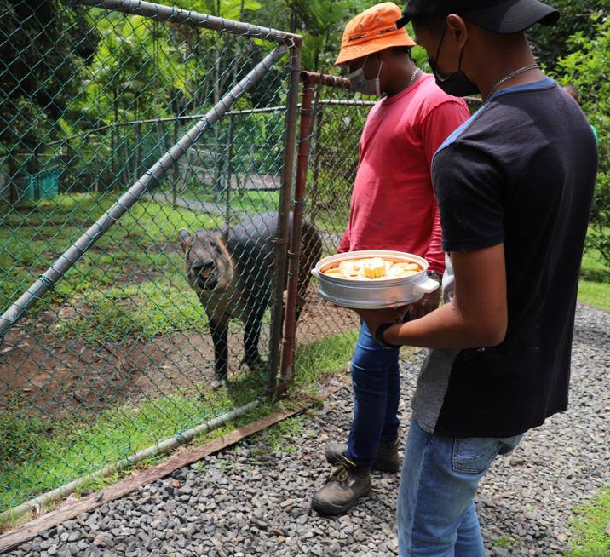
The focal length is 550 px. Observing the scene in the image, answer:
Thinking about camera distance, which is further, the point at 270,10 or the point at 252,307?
the point at 270,10

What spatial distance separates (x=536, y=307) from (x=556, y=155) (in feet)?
1.18

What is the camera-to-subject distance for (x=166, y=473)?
299 centimetres

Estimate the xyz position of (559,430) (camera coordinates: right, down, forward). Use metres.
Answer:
(1.81, 1.08, 3.89)

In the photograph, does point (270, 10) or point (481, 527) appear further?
point (270, 10)

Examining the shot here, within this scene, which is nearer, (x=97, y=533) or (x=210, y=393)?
(x=97, y=533)

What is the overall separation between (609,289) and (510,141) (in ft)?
29.1

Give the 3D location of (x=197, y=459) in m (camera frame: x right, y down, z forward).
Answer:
(-0.62, 1.04, 3.13)

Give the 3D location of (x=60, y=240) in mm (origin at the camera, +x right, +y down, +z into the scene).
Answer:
(-4060, -628, 9095)

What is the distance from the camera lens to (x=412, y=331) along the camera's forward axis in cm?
140

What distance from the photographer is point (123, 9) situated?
248 centimetres

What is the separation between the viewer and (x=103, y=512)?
268 cm

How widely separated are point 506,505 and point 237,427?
165 centimetres

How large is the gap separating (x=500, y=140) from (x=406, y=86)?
1.52 meters

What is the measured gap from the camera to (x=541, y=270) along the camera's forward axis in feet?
4.15

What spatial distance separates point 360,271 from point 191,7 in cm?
1444

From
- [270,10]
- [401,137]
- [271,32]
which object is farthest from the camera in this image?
[270,10]

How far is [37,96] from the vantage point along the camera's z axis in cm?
993

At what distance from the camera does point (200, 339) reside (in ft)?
17.6

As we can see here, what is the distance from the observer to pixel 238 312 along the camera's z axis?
469 centimetres

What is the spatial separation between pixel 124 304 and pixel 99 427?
2.70m

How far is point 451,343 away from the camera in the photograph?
1.30m

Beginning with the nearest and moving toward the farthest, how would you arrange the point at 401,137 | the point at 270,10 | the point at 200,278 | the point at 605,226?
the point at 401,137 → the point at 200,278 → the point at 605,226 → the point at 270,10
